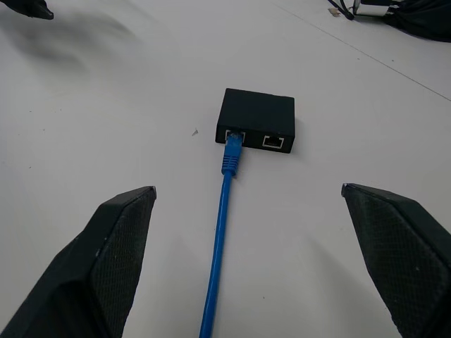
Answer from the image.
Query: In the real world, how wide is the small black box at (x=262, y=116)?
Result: 5.1 centimetres
